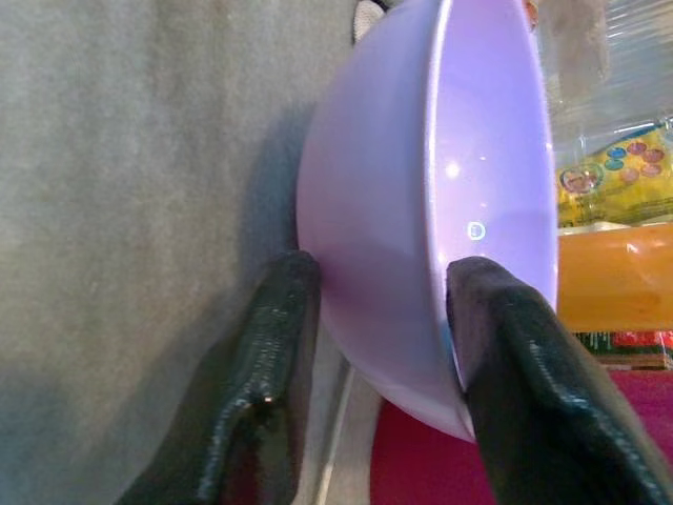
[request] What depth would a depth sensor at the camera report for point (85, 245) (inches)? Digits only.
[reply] 3.1
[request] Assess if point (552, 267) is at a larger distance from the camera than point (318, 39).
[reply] yes
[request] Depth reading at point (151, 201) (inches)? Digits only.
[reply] 3.6
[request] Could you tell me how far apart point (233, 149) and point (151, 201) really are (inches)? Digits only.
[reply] 1.2
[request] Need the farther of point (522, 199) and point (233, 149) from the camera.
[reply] point (522, 199)
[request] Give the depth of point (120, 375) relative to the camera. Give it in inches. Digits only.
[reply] 3.2
